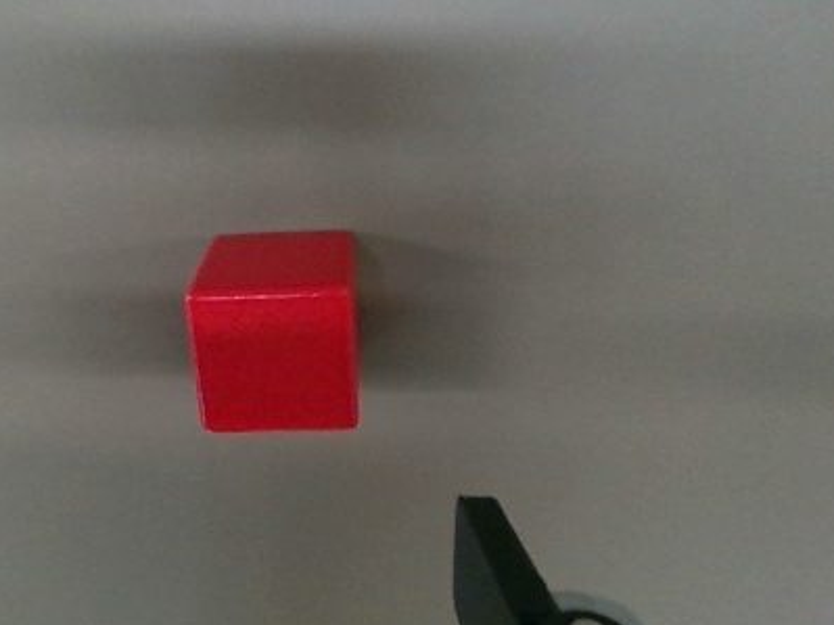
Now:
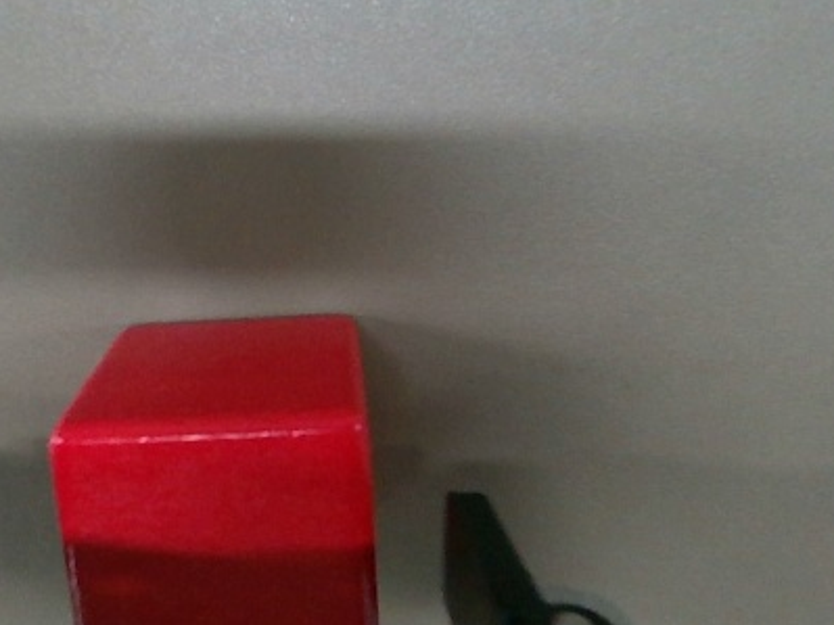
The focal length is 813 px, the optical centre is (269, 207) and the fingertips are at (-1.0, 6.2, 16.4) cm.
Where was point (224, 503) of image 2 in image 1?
[277, 331]
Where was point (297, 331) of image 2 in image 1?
[318, 241]
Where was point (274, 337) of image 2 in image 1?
[304, 244]
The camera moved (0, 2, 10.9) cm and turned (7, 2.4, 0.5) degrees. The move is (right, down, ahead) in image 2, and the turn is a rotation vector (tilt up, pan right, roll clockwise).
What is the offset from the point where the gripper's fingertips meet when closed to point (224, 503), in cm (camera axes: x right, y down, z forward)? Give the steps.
Match in image 1: (277, 331)
Lens distortion: small
With the camera's turn undone = (277, 331) rotated by (-7, -2.4, -0.5) degrees = (244, 435)
Shift in y = 435 − 503 = -68 px
Pixels from centre = 435 − 207 = 228 px
Depth = (focal length × move down − pixels from centre × move ahead) ÷ shift = (813 × 2 − 228 × 10.9) ÷ (-68) = (1626 − 2485.2) ÷ (-68) = -859.2 ÷ (-68) = 12.6 cm
Right of the camera = (x − centre x) × depth ÷ focal length = (224 − 269) × 12.6 ÷ 813 = -0.7 cm
Down from the camera = (y − centre y) × depth ÷ focal length = (503 − 207) × 12.6 ÷ 813 = 4.6 cm
From the fingertips = (right, down, depth) − fingertips = (-0.7, 4.6, 12.6) − (-1.0, 6.2, 16.4) = (0.3, -1.6, -3.8) cm
Between the fingers? no
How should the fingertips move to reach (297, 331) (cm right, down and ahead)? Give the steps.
Match in image 1: (318, 241)
Lens distortion: small, but the shift is too small to rely on once the turn is undone
Estimated depth ≈ 15.8 cm
Right of the camera = (x − centre x) × depth ÷ focal length = (297 − 269) × 15.8 ÷ 813 = 0.5 cm
Down from the camera = (y − centre y) × depth ÷ focal length = (331 − 207) × 15.8 ÷ 813 = 2.4 cm
From the fingertips = (right, down, depth) − fingertips = (0.5, 2.4, 15.8) − (-1.0, 6.2, 16.4) = (1.5, -3.8, -0.6) cm
Between the fingers? no
